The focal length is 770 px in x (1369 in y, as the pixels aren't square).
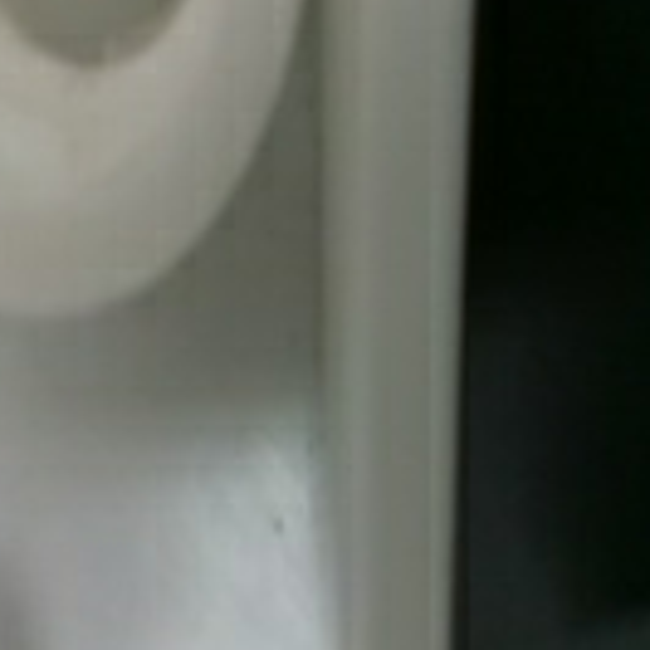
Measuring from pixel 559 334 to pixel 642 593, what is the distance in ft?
0.081

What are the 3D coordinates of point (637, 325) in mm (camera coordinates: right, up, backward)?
(37, 0, -93)

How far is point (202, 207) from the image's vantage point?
83mm

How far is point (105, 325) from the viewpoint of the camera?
0.085 meters

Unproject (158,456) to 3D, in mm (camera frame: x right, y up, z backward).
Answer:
(-19, -9, -89)

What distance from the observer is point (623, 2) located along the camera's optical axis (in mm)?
85

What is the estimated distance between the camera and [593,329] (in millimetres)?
92

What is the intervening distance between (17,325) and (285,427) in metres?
0.030

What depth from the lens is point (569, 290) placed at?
9.1 cm

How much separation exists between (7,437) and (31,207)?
0.055 ft

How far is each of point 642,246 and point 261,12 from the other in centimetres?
4.7

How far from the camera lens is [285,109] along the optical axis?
8.2cm

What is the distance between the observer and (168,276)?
84 mm

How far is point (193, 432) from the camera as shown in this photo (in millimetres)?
89

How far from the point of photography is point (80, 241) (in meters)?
0.081

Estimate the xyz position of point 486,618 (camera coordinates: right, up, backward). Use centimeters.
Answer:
(2.1, -2.1, -9.8)

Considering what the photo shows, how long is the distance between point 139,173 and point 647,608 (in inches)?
2.80
